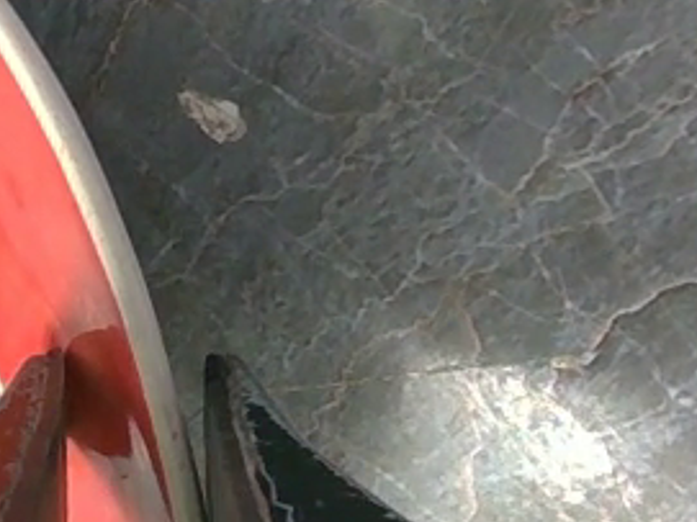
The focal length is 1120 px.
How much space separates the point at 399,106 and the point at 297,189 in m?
0.019

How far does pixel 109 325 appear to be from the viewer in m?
0.134

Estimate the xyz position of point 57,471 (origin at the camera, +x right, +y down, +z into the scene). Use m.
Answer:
(-0.026, 0.019, 0.097)

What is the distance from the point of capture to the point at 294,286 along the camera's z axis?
0.529 feet

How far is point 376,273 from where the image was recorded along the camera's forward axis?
156 mm

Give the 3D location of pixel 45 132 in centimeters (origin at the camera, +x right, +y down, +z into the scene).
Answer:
(-3.5, -1.5, 12.3)

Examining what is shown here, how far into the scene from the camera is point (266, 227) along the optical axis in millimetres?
159

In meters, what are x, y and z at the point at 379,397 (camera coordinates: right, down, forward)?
(0.004, 0.020, 0.163)

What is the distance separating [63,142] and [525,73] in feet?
0.184

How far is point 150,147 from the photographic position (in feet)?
0.527

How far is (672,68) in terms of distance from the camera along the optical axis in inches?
5.21

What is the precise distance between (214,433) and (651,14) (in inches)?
2.64

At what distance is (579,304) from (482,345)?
1.5cm

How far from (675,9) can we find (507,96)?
0.82 inches

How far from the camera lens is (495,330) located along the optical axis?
6.02 inches

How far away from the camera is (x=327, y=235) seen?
15.6 cm

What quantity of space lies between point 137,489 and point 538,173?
64 millimetres

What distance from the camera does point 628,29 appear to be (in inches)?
5.20
